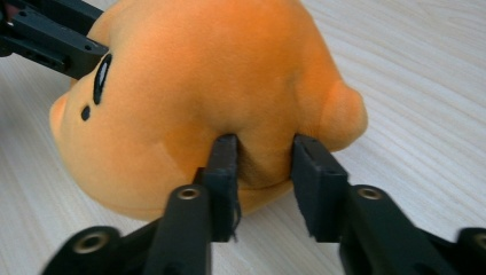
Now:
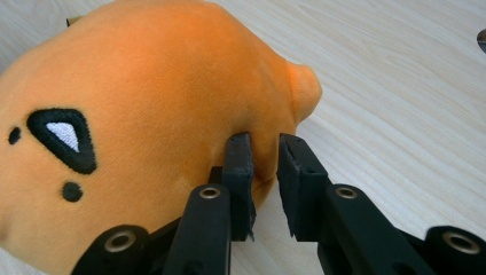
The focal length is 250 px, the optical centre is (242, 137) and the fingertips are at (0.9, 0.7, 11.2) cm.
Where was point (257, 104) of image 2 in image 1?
[311, 55]
